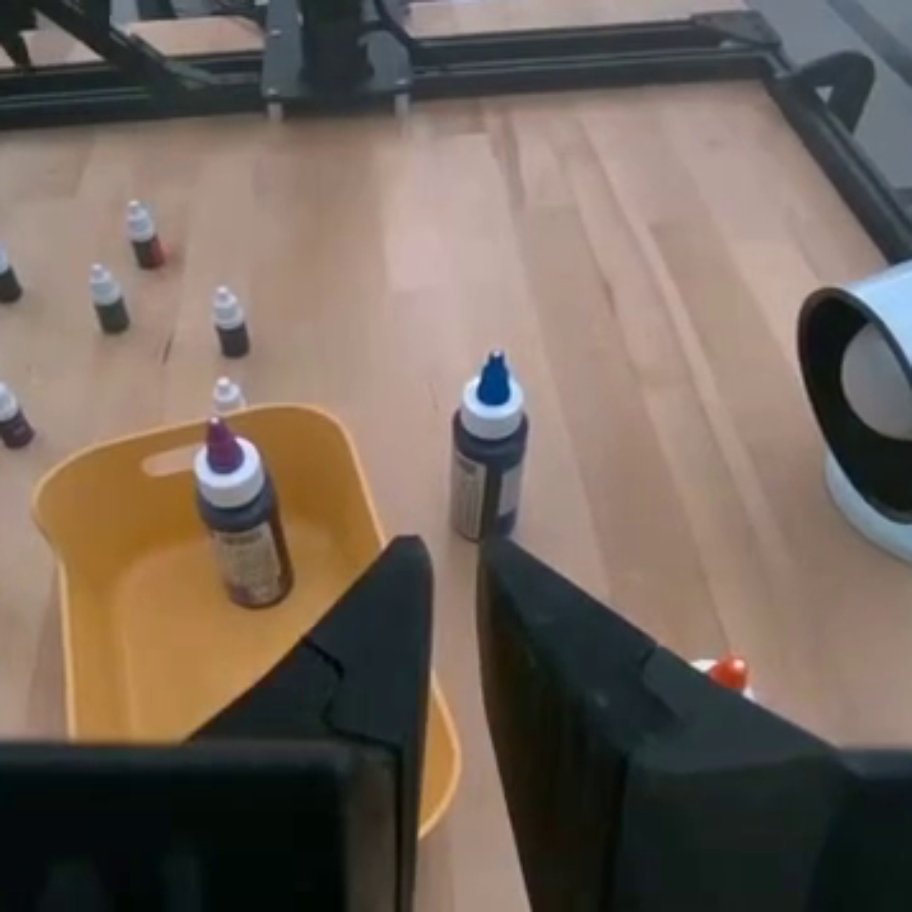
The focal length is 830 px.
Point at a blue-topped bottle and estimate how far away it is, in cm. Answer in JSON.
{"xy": [490, 419], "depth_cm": 36.2}
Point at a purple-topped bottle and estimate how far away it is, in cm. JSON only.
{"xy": [235, 495], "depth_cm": 34.3}
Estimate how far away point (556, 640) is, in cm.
7.7
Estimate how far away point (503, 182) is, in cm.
63.1
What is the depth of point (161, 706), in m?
0.376
